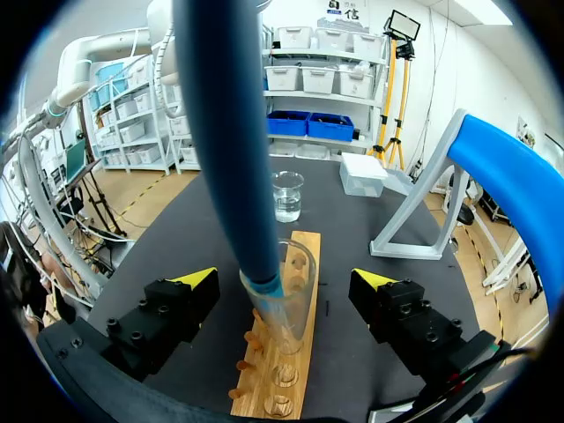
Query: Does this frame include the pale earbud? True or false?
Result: False
